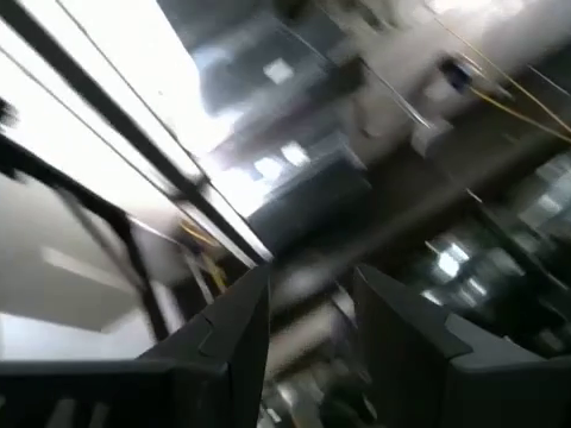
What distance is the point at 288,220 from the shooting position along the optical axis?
308.5cm

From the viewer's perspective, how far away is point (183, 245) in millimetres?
3207

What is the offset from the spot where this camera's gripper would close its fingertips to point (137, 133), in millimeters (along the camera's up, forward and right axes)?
(300, 1232, -528)

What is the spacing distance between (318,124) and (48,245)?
1847mm

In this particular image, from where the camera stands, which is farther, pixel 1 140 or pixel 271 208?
pixel 271 208

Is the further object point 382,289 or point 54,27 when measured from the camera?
point 54,27

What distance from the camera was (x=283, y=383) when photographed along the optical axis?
12.815 feet

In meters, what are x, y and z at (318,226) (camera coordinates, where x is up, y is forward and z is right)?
(-0.107, 3.353, 0.283)

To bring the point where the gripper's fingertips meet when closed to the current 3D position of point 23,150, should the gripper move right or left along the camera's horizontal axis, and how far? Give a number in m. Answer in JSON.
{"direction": "left", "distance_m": 0.484}

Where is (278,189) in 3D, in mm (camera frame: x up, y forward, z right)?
(174, 2756, -46)

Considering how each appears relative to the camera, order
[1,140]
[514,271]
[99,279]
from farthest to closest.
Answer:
[514,271] > [99,279] > [1,140]

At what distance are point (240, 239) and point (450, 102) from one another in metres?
2.24

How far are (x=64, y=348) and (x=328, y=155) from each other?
2246 mm

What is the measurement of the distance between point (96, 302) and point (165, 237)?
71.0 centimetres

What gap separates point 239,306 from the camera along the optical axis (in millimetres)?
77

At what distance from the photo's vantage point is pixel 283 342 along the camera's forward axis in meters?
3.70

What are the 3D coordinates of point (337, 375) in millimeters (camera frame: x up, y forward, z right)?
(-1613, 3858, 518)

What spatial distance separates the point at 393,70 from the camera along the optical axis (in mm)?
2720

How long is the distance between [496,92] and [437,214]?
128.1cm

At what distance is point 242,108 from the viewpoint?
2.12 metres

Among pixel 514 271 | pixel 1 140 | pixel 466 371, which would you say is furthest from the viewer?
pixel 514 271

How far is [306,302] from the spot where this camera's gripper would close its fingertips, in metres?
3.56

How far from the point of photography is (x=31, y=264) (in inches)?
92.57

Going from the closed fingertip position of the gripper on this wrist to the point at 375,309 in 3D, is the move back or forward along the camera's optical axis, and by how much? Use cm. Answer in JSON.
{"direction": "back", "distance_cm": 2.2}

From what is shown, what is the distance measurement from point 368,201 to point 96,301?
2.37 m

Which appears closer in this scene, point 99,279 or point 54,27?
point 54,27

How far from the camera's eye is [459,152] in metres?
3.45
